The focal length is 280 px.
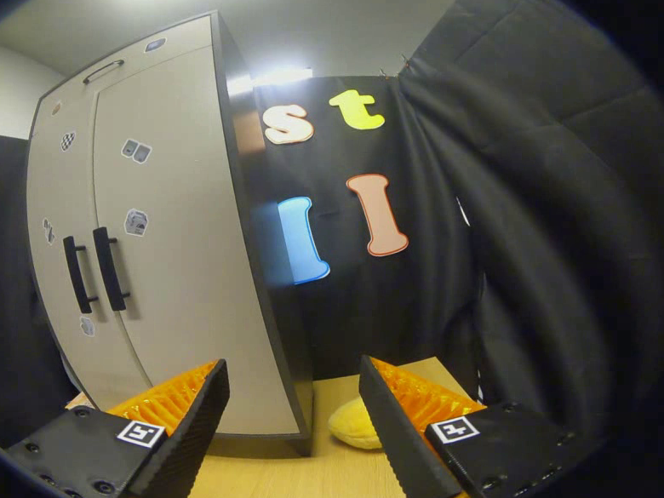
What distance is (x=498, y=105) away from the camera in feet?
1.824

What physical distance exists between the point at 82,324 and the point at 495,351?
1154mm

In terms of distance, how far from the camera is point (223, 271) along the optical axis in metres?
0.342

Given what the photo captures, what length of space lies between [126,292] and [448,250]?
944 mm

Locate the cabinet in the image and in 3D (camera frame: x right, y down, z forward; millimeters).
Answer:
(154,259), at (-254, 17, 332)

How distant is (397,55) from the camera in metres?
1.037

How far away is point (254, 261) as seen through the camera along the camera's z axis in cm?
34.5

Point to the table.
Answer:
(273,497)

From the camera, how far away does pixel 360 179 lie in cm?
89.8

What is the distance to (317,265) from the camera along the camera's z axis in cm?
80.2

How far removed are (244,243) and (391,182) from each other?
0.724 m

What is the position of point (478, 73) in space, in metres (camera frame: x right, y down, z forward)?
(0.470, -0.581, 0.561)

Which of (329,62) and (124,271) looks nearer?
(124,271)

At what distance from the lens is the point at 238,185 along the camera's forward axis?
13.16 inches

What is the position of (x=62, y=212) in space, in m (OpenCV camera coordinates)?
(-0.484, -0.078, 0.308)

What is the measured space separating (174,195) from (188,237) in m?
0.071

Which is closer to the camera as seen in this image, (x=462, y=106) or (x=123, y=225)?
(x=123, y=225)

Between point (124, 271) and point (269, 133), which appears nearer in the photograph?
point (124, 271)

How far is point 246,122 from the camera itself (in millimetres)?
431
